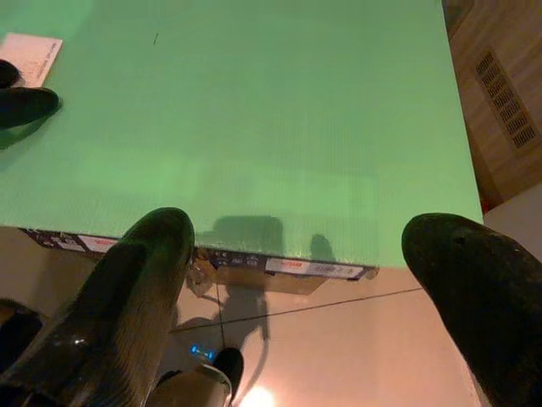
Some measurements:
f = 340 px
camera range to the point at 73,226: 24.4 cm
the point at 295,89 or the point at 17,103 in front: the point at 17,103
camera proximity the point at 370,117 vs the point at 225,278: the point at 370,117
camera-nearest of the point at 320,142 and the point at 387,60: the point at 320,142
